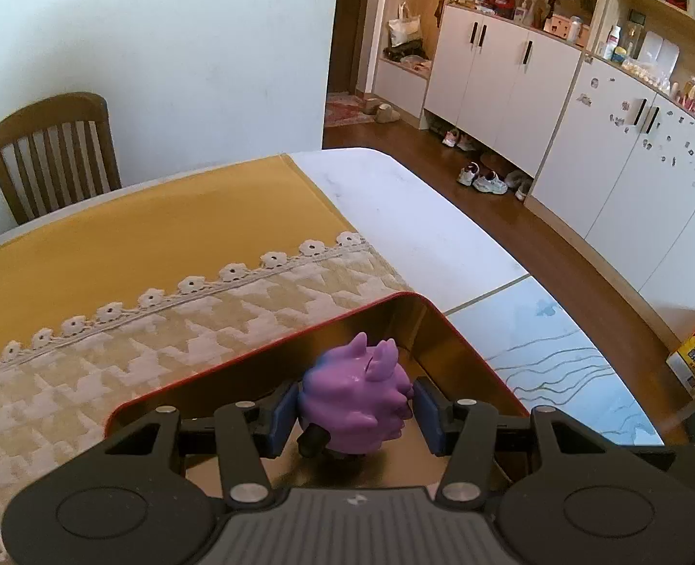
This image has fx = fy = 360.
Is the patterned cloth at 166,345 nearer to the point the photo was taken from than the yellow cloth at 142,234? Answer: yes
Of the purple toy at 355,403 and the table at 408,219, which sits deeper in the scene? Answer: the table
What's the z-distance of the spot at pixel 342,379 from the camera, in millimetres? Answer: 125 mm
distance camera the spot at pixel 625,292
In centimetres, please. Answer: 141.0 cm
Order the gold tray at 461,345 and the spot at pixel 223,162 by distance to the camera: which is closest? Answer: the gold tray at 461,345
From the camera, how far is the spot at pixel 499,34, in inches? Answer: 59.7 in
